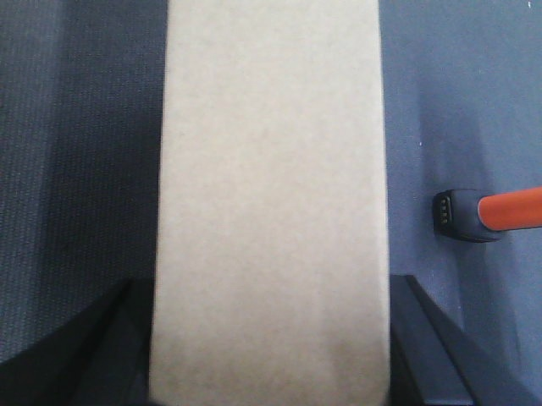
Query: How far is the package seen at <271, 169> away from pixel <185, 28>?
Result: 3.5 centimetres.
Query: What's the 3D distance pixel <148, 385> to pixel <305, 391>?
Result: 2.8 centimetres.
Query: Work out how far the package seen at <271, 169> is from the camera's viewpoint.
Result: 8.0 centimetres.
Query: distance camera pixel <212, 82>
Result: 8.4 centimetres.
Query: Of pixel <158, 329> and pixel <522, 120>, which lies nearer to the camera?
Result: Pixel <158, 329>.
Query: What depth would a depth sensor at the camera report for pixel <305, 391>?
Result: 7.3 centimetres.
Query: Can you tell how far pixel <148, 385> is from the camera?
Result: 7.6 centimetres.
